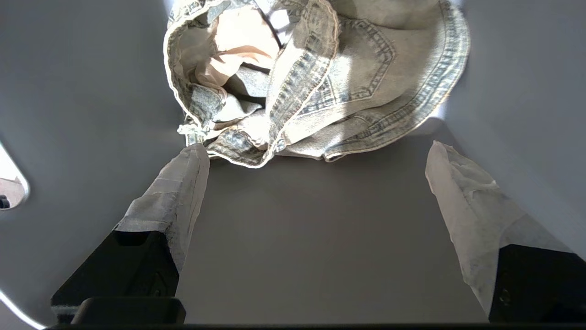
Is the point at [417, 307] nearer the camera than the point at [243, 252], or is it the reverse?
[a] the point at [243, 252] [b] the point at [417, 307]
b
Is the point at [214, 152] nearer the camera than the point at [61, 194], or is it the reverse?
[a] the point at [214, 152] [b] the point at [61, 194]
b
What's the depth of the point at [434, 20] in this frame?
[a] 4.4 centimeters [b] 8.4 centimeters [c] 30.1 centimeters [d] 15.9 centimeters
c
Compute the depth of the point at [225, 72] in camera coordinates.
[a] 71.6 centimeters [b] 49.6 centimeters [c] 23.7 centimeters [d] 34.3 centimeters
d
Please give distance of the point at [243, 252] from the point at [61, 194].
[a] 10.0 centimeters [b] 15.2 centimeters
b
